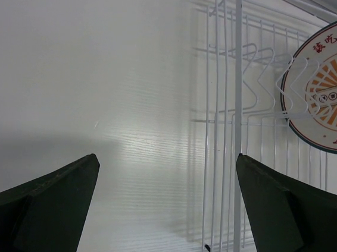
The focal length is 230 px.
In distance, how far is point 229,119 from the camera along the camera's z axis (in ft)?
1.24

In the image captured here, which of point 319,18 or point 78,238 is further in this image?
point 319,18

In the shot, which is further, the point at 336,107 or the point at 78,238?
the point at 336,107

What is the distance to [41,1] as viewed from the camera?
27.7cm

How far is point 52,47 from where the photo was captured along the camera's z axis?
27.9 centimetres

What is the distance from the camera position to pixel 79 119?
286mm

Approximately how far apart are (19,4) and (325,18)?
0.56m

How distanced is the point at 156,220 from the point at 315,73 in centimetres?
34.9

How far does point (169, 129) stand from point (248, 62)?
189mm

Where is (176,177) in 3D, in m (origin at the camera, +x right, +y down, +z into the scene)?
(0.012, 0.074, 0.335)

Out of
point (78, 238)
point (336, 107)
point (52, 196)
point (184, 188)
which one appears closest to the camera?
point (52, 196)

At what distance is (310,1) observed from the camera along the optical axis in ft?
1.53

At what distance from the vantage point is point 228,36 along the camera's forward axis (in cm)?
38.3

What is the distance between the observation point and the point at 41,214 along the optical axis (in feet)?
0.29

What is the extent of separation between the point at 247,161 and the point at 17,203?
0.357 ft

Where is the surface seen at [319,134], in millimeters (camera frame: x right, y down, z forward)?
(253, 14, 379)

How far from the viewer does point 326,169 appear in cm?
46.3
